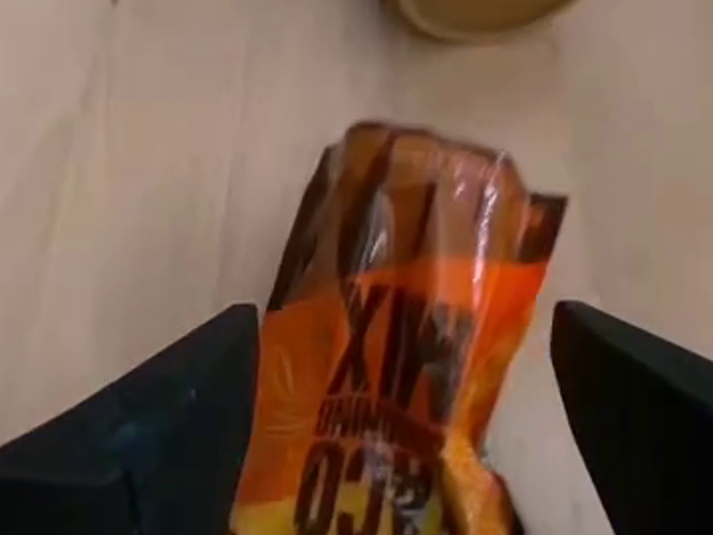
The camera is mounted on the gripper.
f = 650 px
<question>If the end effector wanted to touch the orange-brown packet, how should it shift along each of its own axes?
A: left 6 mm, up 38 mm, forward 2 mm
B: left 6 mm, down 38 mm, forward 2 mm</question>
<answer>B</answer>
